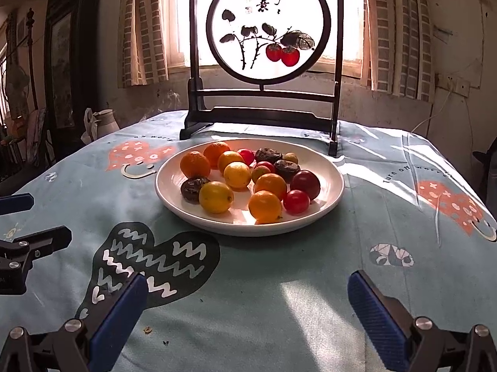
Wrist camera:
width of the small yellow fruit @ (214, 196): 1.6 in
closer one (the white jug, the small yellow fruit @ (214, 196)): The small yellow fruit
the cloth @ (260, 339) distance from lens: 6.2 in
